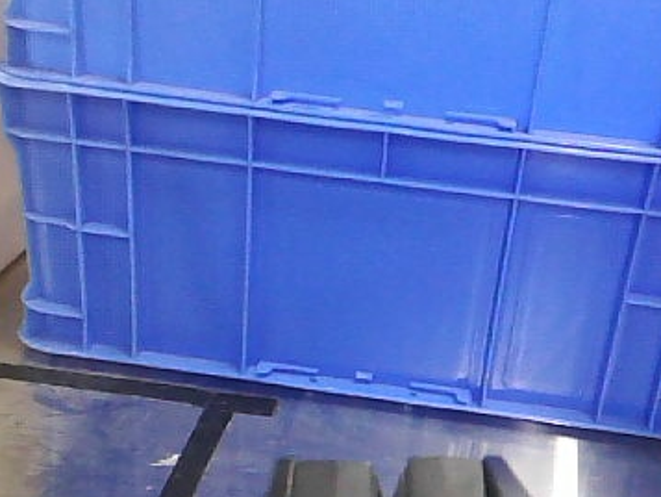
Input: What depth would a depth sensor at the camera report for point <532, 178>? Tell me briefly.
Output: 47.3 cm.
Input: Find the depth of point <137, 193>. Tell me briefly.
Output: 50.6 cm from the camera.
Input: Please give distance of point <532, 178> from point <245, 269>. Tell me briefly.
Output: About 16.5 cm apart.
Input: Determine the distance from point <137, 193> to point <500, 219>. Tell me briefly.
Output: Roughly 19.7 cm.
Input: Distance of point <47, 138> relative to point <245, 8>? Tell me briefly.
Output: Straight line: 12.9 cm.
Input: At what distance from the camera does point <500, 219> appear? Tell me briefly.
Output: Looks like 48.4 cm.
